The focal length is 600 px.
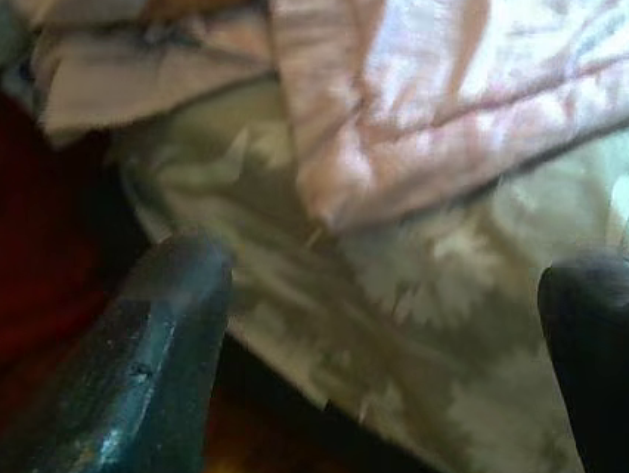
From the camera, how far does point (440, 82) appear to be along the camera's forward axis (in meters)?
0.395

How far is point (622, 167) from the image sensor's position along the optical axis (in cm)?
37.3

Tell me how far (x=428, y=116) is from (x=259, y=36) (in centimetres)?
13.4

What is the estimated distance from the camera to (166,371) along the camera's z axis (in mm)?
65

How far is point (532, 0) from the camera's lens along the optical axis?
44.8 centimetres

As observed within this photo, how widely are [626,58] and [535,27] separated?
0.072 metres

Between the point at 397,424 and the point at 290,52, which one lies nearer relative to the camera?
the point at 290,52

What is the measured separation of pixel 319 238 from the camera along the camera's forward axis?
0.420 meters

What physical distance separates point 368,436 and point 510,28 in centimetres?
38.1

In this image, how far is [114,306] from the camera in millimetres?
74

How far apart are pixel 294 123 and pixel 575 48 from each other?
21.7 cm

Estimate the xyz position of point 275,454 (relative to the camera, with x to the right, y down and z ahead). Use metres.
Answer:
(-0.045, 0.255, 0.690)

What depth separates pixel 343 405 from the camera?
52.0cm

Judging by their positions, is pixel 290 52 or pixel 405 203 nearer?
pixel 405 203

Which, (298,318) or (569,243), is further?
(298,318)

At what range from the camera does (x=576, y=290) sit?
87 mm

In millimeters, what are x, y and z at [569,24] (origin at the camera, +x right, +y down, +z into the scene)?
(194, -161, 439)

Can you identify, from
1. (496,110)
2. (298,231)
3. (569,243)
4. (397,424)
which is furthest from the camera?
(397,424)

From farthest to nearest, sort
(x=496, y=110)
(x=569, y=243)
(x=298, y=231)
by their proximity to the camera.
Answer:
(x=298, y=231)
(x=496, y=110)
(x=569, y=243)

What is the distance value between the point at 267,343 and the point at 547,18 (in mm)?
355

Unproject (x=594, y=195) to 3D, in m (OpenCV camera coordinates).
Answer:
(0.175, -0.025, 0.359)

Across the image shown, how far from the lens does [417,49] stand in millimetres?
409
